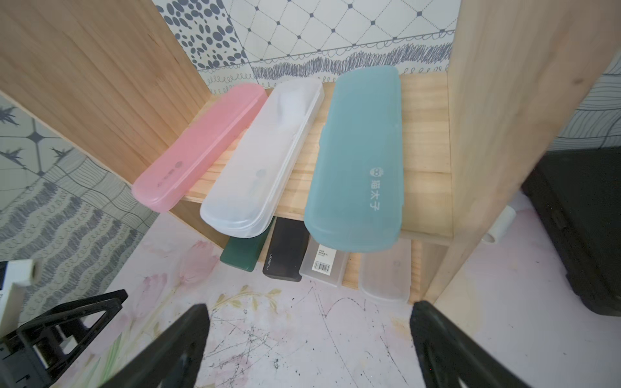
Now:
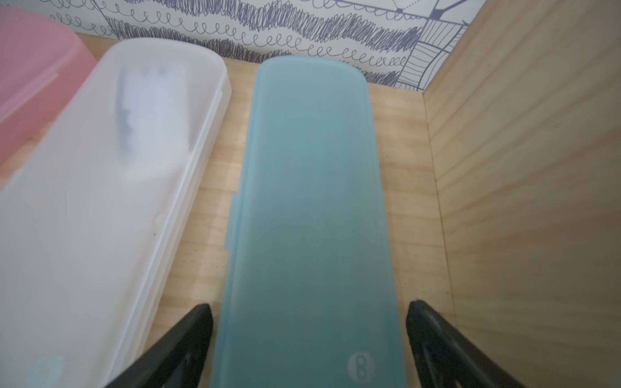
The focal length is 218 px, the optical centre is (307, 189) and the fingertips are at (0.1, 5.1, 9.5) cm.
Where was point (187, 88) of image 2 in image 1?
[304, 93]
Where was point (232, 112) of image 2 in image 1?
[324, 104]
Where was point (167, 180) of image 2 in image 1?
[295, 128]
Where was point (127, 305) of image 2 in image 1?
[281, 164]
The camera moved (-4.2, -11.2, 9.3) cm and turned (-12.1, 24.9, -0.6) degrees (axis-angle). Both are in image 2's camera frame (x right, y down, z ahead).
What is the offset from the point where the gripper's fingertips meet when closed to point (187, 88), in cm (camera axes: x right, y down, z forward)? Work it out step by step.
Match in image 1: (304, 93)
Lens distortion: small, but non-square pixels can throw off triangulation
Estimated depth ≈ 12.6 cm
Right of the camera ≈ -7.0 cm
Down from the camera ≈ -5.5 cm
From the fingertips = (right, down, depth) − fingertips = (-7.0, -5.5, 12.6) − (0.1, 5.1, 9.5) = (-7.1, -10.6, 3.1) cm
Would closing now pinch that exact spot? no
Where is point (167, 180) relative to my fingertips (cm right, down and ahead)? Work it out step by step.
Match in image 1: (295, 128)
Lens distortion: small
Without the rotation = (295, 128) rotated by (12.1, -24.9, 0.6) degrees = (185, 60)
Shift in y = 60 − 180 = -120 px
Pixels from centre = 60 − 189 = -129 px
Depth = (focal length × move down − pixels from centre × move ahead) / shift = (218 × (-11.2) − (-129) × 9.3) / (-120) = (-2441.6 − (-1199.7)) / (-120) = -1241.9 / (-120) = 10.3 cm
Right of the camera = (x − centre x) × depth / focal length = (167 − 307) × 10.3 / 218 = -6.6 cm
Down from the camera = (y − centre y) × depth / focal length = (180 − 189) × 10.3 / 218 = -0.4 cm
From the fingertips = (right, down, depth) − fingertips = (-6.6, -0.4, 10.3) − (0.1, 5.1, 9.5) = (-6.7, -5.5, 0.8) cm
Would closing now pinch that exact spot? no
